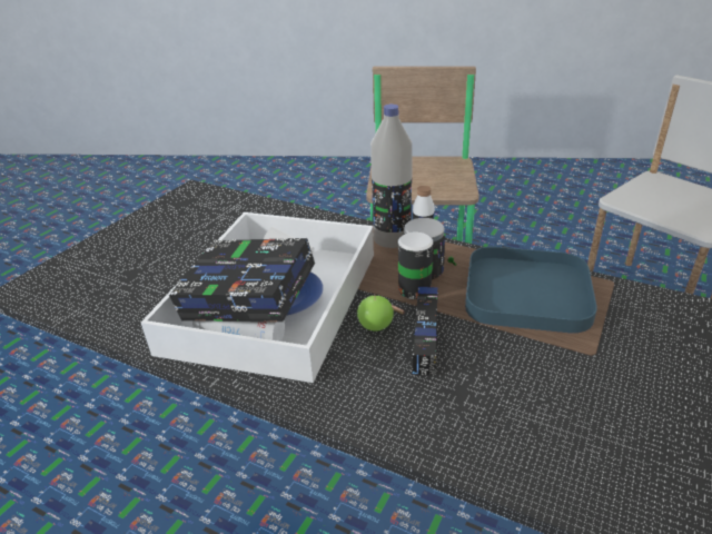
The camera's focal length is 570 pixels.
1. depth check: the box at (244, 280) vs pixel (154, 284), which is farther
pixel (154, 284)
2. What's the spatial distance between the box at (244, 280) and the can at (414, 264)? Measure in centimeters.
31.5
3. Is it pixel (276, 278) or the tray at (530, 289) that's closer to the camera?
pixel (276, 278)
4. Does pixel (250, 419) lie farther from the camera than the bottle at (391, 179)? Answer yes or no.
Yes
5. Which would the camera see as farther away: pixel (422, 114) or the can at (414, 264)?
pixel (422, 114)
